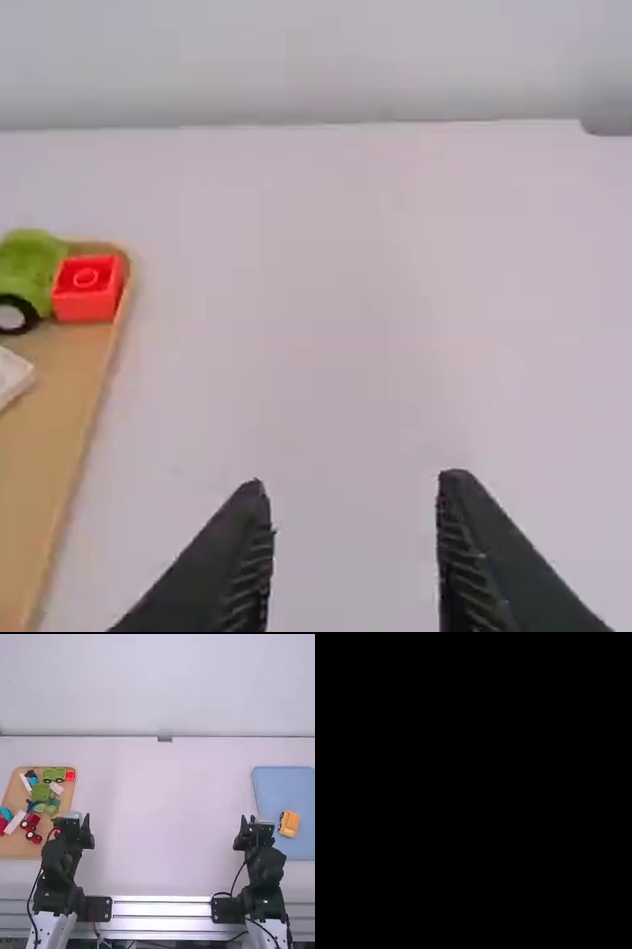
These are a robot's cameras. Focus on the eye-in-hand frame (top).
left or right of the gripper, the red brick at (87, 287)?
Left, I think.
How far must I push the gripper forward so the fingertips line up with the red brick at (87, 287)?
24.5 cm along the approach axis.
